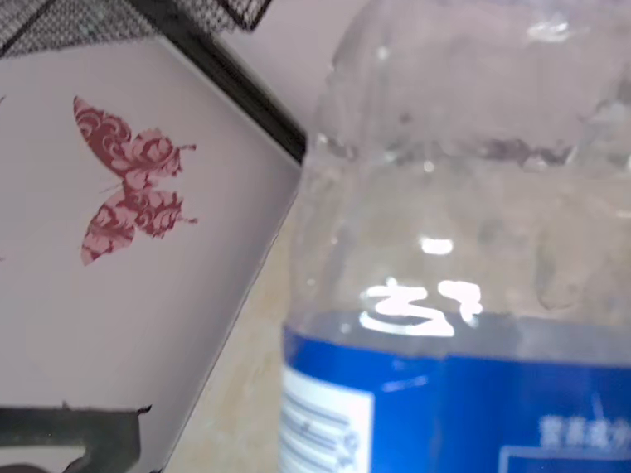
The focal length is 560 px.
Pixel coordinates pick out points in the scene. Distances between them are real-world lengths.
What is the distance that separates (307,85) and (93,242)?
313 millimetres

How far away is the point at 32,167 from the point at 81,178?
1.86 inches

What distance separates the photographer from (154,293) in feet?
2.641

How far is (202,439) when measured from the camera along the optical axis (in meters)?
0.730

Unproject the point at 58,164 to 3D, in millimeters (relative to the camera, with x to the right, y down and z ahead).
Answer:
(-262, -71, 726)

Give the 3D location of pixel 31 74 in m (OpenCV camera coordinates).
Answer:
(-0.276, -0.155, 0.704)

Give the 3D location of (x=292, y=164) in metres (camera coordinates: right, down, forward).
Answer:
(-0.024, -0.103, 0.922)

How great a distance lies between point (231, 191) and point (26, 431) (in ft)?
2.188

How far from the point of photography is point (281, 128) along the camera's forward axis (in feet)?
2.902

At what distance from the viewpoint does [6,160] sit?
69.5cm

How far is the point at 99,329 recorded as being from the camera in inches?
30.07

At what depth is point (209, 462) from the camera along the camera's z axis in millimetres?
704

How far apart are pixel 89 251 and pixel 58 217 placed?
4.8cm

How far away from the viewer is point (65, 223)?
28.91 inches

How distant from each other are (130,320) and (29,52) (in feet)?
0.970

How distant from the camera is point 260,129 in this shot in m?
0.884

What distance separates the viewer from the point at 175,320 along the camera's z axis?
82.2cm
